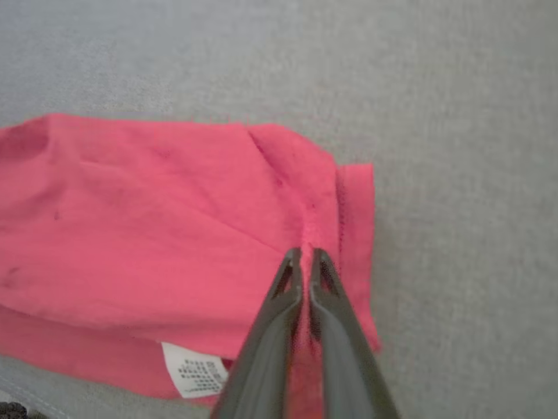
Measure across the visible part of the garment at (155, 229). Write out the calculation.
Actual span ≈ 15.5 cm
Opposite edges: (147, 395), (161, 122)
Apparent span = √((161 − 147)² + (395 − 122)²) = 273 px
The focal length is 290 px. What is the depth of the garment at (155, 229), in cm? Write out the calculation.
Depth = focal length × actual span / apparent span = 290 × 15.5 / 273 = 16.5 cm
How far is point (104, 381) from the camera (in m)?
0.16
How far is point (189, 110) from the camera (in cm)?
16.7
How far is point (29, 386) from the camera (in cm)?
15.9
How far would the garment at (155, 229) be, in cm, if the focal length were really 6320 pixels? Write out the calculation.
Depth = focal length × actual span / apparent span = 6320 × 15.5 / 273 = 358.8 cm
